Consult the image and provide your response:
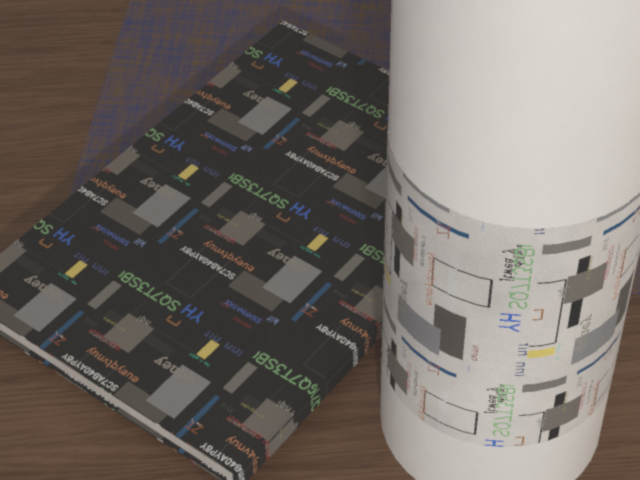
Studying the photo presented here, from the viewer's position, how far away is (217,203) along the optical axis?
2.141 ft

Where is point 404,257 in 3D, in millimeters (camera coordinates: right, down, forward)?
(28, 6, 488)

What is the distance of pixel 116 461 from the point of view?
0.575m

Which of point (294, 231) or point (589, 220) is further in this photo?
point (294, 231)

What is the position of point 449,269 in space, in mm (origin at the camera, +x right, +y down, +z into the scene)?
(42, 9, 470)

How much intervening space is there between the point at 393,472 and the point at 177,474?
84mm

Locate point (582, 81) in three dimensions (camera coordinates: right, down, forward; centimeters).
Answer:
(7.2, -4.4, 40.3)

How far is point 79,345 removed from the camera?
1.964 ft

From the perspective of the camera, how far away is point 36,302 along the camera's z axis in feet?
2.016

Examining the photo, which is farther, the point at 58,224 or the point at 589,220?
the point at 58,224

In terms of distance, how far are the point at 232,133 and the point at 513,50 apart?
11.89 inches

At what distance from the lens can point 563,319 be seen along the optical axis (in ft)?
1.573

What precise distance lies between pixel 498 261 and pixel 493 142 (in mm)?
50

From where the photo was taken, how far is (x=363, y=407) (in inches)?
23.29

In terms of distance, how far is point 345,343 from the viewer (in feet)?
1.960

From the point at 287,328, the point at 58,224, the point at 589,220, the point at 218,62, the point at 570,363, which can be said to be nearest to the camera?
the point at 589,220

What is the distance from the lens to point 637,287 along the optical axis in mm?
631

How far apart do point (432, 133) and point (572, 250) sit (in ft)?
0.197

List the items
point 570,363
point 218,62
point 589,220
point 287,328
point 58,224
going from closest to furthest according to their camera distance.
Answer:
1. point 589,220
2. point 570,363
3. point 287,328
4. point 58,224
5. point 218,62

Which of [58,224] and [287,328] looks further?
[58,224]

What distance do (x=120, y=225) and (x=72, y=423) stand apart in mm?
99

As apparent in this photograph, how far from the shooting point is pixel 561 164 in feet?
1.396

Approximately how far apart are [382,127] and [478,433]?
203mm
